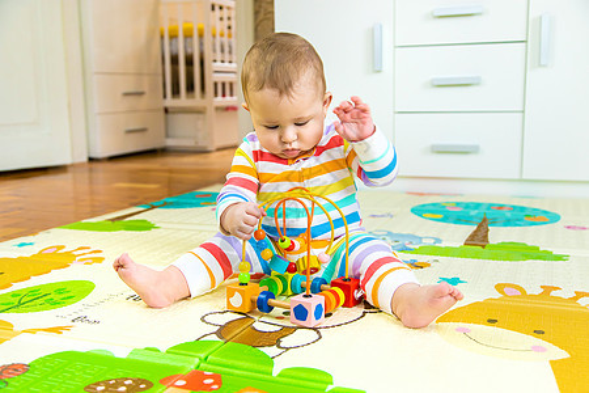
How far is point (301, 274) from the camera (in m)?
0.91
